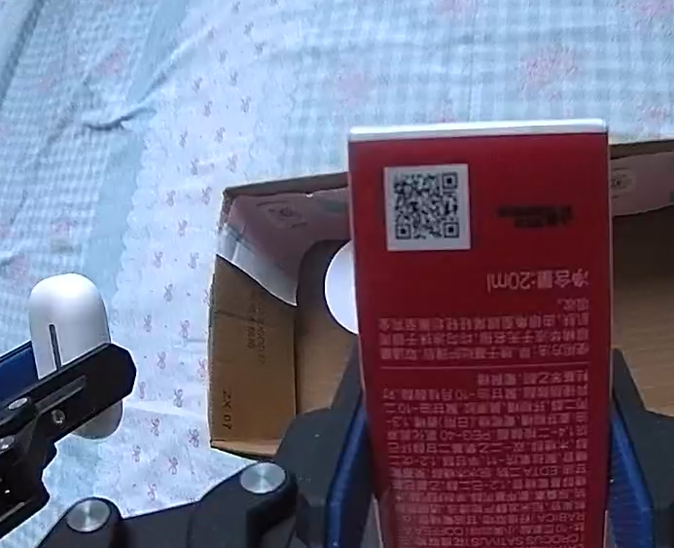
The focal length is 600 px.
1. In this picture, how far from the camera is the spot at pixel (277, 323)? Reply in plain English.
That's 16.9 inches.
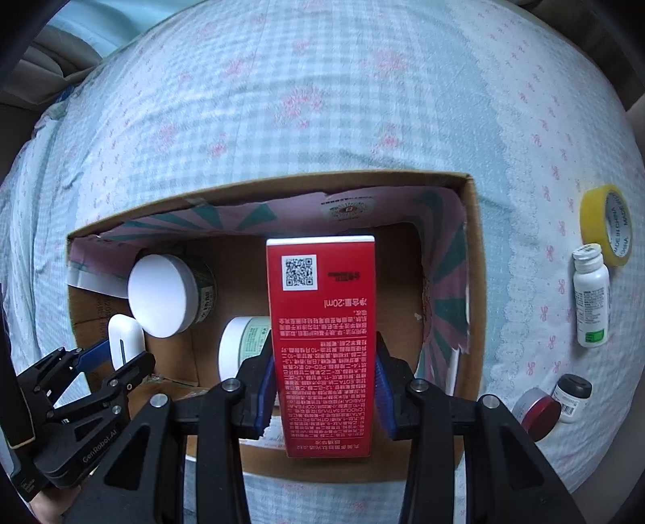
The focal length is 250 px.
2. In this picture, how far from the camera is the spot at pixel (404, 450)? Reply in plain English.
That's 4.7 inches.
